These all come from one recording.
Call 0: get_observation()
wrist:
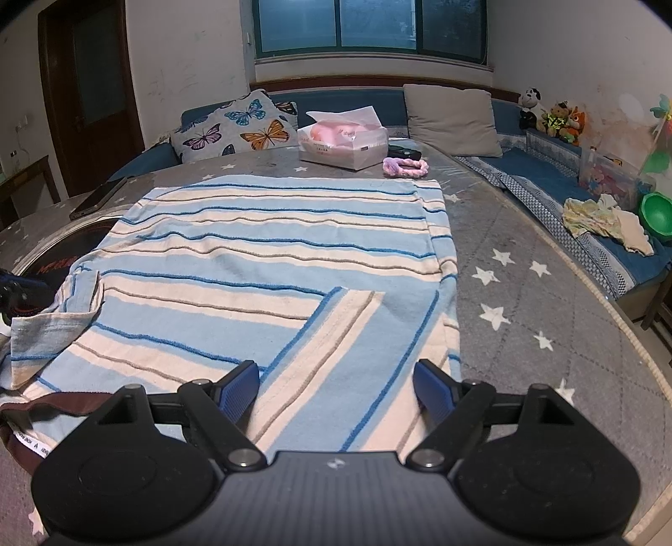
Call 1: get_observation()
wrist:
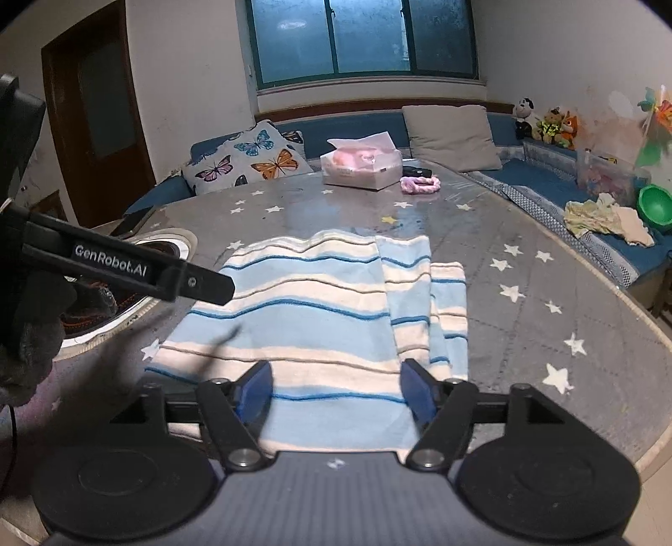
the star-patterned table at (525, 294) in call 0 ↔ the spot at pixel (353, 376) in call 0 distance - 0.155 meters
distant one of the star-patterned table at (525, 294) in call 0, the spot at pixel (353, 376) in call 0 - The star-patterned table at (525, 294) in call 0
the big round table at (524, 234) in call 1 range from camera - 0.321 meters
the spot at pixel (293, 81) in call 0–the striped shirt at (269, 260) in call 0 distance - 2.032 meters
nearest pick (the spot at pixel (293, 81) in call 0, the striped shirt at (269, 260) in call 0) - The striped shirt at (269, 260) in call 0
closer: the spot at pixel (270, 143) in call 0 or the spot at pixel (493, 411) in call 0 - The spot at pixel (493, 411) in call 0
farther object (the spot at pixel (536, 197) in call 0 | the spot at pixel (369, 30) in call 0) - The spot at pixel (369, 30) in call 0
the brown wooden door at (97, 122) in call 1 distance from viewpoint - 1.641 meters
